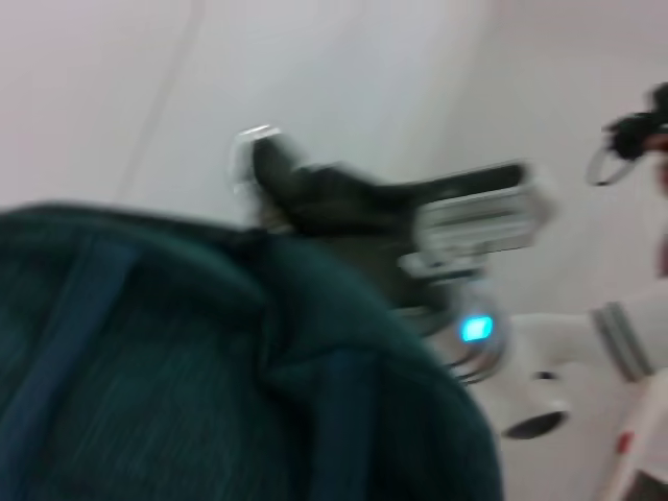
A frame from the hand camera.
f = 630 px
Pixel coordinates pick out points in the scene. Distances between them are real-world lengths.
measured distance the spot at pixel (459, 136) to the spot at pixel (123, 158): 125.2 cm
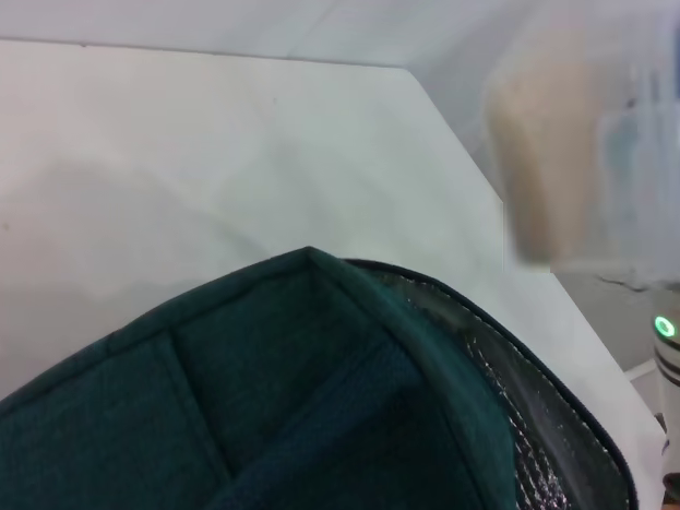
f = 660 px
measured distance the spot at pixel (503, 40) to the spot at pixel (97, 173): 75.6 cm
